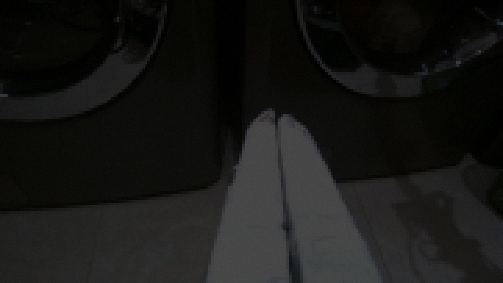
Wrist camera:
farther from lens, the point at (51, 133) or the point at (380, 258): The point at (380, 258).
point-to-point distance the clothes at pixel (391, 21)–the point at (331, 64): 12.9 centimetres.
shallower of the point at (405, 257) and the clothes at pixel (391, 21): The clothes at pixel (391, 21).
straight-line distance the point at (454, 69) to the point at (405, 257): 43.8 centimetres.
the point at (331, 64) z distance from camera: 68.5 centimetres.
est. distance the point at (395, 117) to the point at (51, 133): 75.5 centimetres.
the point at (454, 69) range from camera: 73.7 centimetres.
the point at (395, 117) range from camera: 82.7 centimetres.
